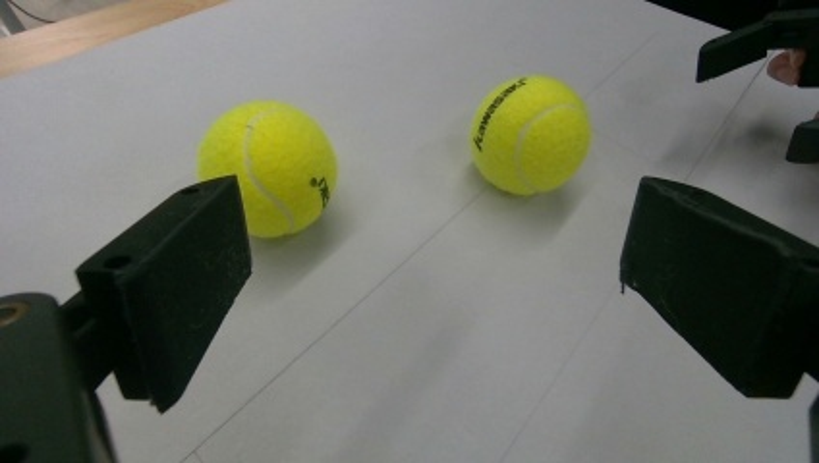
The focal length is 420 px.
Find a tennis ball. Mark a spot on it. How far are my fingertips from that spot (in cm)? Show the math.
Where the fingertips would meet: at (427, 213), depth ≈ 10.8 cm
Tennis ball: at (265, 143), depth ≈ 18.1 cm
Forward = object depth - fingertip depth = 18.1 - 10.8 = 7.3 cm
Right of the fingertips ≈ -6.7 cm
Down from the fingertips ≈ -3.4 cm
Distance = √(forward² + right² + down²) = √(7.3² + (-6.7)² + (-3.4)²) = 10.5 cm
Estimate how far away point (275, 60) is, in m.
0.324
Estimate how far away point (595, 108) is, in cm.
32.4
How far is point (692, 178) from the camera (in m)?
0.284
